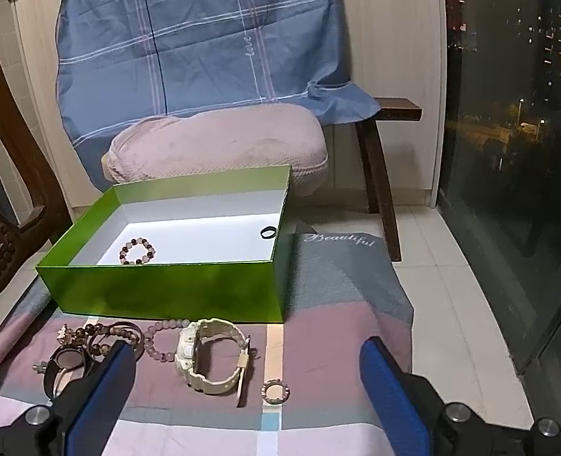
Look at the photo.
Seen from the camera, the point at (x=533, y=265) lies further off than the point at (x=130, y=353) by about 0.560 metres.
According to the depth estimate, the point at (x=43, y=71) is 1.046 metres from the camera.
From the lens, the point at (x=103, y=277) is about 0.307 metres away.
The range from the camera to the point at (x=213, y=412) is 0.242 metres.
